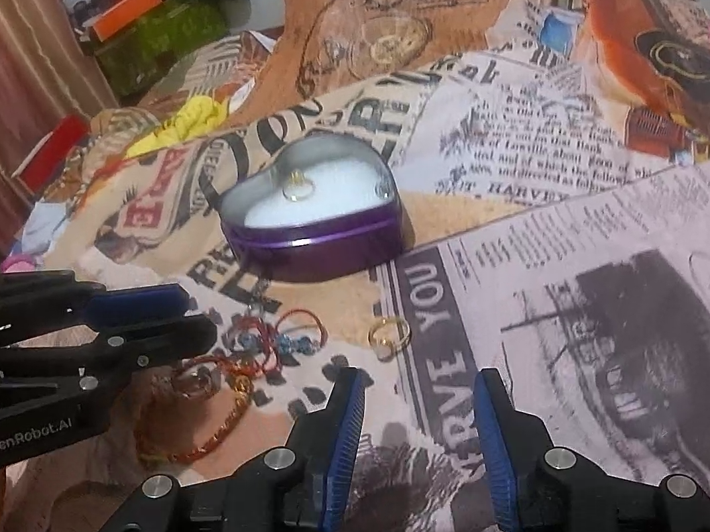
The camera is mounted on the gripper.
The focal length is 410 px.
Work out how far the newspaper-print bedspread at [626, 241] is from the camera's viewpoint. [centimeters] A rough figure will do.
That's 19 cm.
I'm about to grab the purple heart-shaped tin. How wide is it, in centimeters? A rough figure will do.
That'd be about 9 cm.
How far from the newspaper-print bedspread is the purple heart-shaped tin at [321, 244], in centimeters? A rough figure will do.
That's roughly 16 cm.
